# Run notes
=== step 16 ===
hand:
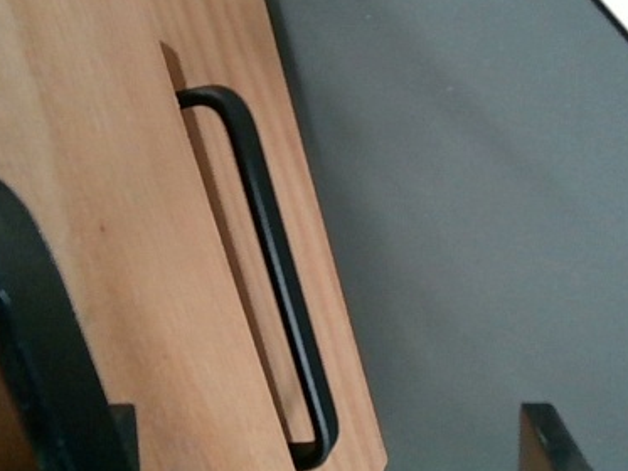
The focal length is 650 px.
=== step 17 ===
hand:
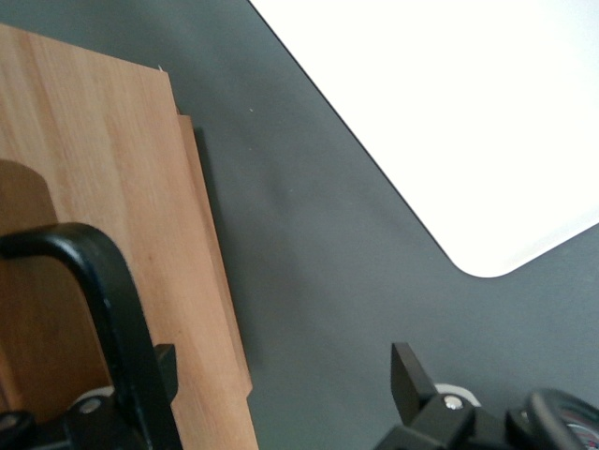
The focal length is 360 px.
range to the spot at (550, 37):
27.3 cm
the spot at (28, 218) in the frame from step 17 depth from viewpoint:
12.5 cm
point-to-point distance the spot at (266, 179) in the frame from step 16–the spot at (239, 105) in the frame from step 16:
3.0 cm
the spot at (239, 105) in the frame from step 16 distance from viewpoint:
24.7 cm
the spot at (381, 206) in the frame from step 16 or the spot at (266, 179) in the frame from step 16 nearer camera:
The spot at (266, 179) in the frame from step 16
